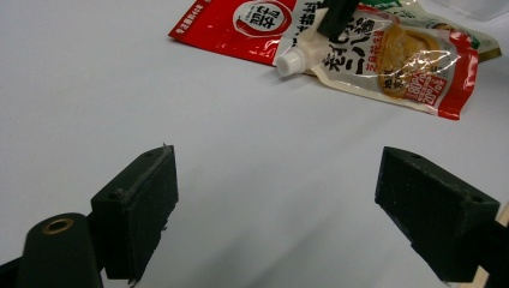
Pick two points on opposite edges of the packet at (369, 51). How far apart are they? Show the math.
Actual span: about 15.5 cm
Edges: (302, 34), (475, 80)
Span in pixels = sqrt((475 - 302)^2 + (80 - 34)^2) = 179 px
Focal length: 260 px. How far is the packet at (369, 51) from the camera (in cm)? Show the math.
Distance = focal length * actual span / span in pixels = 260 * 15.5 / 179 = 22.5 cm
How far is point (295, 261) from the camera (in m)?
0.14
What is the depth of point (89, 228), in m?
0.06
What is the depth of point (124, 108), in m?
0.19
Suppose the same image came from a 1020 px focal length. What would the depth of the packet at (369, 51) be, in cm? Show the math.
Distance = focal length * actual span / span in pixels = 1020 * 15.5 / 179 = 88.3 cm
